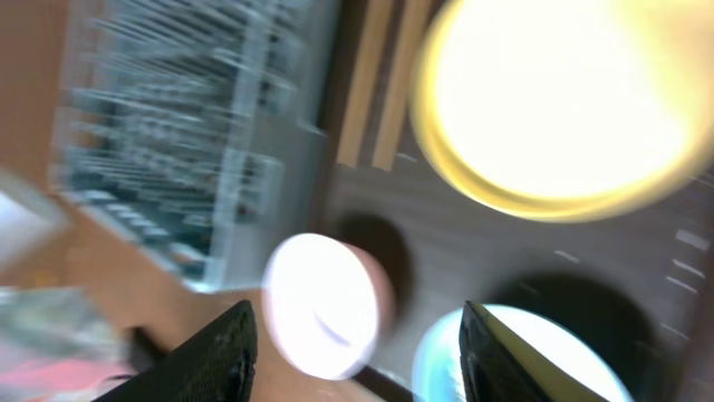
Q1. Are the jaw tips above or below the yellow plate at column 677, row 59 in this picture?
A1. In the picture, the jaw tips are below the yellow plate at column 677, row 59.

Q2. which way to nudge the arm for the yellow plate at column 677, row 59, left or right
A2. The yellow plate at column 677, row 59? right.

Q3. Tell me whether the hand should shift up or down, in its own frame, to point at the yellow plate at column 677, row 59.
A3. Go up.

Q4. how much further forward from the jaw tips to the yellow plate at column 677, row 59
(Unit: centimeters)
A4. 14.9 cm ahead.

